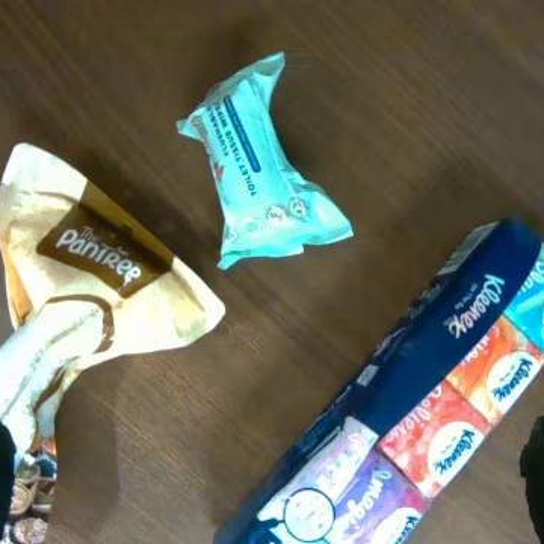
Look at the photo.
Relative to the beige Pantree bag at [82, 287], the gripper is on the right.
To sit at the horizontal centre of the frame, the long tissue multipack at [438, 408] should move left.
Compared with the small teal wipes packet at [260, 163], the long tissue multipack at [438, 408] sits to the right in the photo.
Along the image's vertical axis, the long tissue multipack at [438, 408] is displaced from the small teal wipes packet at [260, 163] in this direction: down.
The vertical direction in the picture that takes the long tissue multipack at [438, 408] to the beige Pantree bag at [82, 287] is up.
